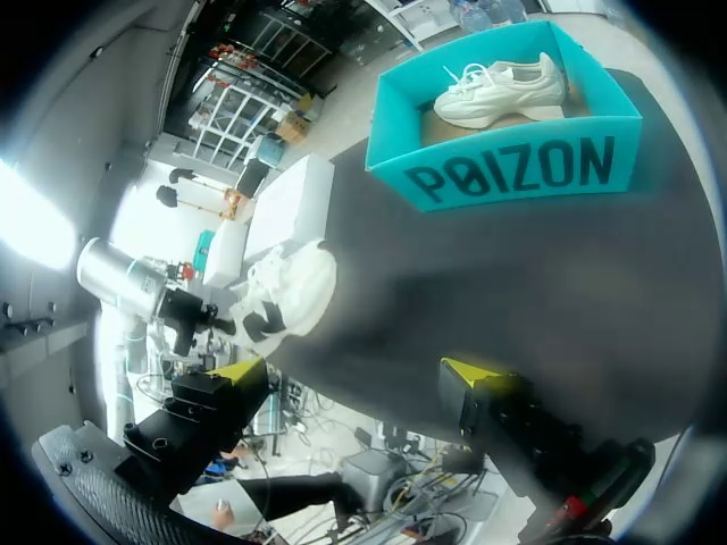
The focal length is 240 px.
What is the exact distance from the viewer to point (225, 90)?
2146mm

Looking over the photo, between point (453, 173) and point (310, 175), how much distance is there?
451 mm

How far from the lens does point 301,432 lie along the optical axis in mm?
1702

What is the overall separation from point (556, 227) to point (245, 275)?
46.17 inches

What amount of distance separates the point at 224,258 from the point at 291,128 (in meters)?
2.523

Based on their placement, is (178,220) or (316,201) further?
(178,220)

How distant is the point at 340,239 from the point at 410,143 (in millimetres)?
290

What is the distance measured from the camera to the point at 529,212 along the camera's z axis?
11.44 inches

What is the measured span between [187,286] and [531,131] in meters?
4.622

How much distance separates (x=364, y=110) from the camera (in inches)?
81.33

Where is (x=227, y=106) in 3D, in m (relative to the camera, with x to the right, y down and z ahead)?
(-2.185, -2.856, 2.901)

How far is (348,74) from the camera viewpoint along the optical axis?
263.2cm

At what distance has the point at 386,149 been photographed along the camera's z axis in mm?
382

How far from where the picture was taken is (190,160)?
3.557 m

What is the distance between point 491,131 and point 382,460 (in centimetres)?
134.5

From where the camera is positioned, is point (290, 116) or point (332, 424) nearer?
point (332, 424)

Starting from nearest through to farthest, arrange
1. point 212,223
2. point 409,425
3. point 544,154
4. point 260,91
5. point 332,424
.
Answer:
point 544,154
point 409,425
point 332,424
point 260,91
point 212,223

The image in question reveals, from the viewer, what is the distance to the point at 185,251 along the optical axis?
11.598 feet

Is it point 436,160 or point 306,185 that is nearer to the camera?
point 436,160

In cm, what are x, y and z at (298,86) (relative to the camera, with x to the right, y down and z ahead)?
(-86.1, -277.5, 268.5)

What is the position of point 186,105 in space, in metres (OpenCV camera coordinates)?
(-3.341, -3.335, 2.931)

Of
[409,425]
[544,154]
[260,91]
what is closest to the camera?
[544,154]

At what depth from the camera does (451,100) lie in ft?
1.142
